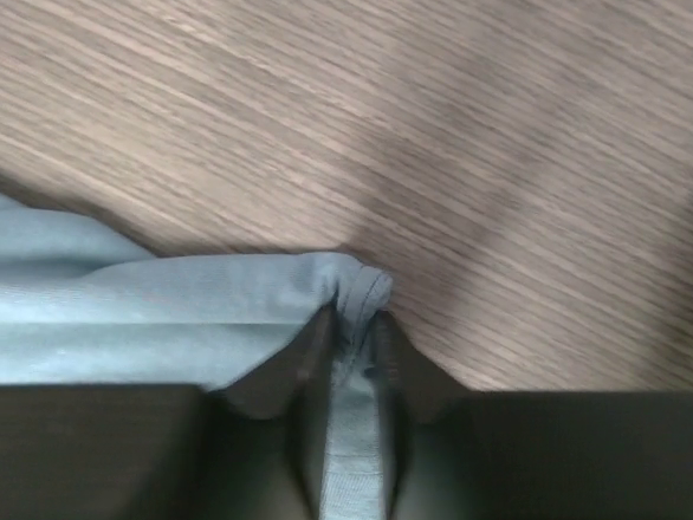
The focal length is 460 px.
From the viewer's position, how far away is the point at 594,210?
0.445 feet

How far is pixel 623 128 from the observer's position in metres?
0.13

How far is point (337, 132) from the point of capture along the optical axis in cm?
13.8

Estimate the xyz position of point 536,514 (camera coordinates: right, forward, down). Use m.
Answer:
(0.012, 0.029, 0.016)

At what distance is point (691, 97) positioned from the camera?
0.12 meters

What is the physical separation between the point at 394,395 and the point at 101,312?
0.11m

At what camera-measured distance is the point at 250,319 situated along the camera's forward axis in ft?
0.49

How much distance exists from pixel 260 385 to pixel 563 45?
0.388 feet

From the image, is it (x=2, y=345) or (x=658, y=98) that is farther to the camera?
(x=2, y=345)

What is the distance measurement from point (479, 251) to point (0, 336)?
0.16 metres

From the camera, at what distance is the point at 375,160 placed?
139 mm

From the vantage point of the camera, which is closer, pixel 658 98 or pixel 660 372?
pixel 658 98

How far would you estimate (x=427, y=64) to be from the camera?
0.13 m

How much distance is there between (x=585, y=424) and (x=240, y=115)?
0.13 m

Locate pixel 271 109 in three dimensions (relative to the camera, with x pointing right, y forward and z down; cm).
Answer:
(-2.2, 13.8, -4.5)

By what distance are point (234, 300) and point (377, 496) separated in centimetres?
8.4

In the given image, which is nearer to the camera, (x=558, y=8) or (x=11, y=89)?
(x=558, y=8)

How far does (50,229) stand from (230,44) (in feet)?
0.26

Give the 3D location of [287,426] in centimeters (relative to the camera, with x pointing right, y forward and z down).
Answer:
(-0.7, 5.3, 1.9)

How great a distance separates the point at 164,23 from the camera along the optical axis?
5.32 inches

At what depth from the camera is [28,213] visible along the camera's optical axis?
148 mm
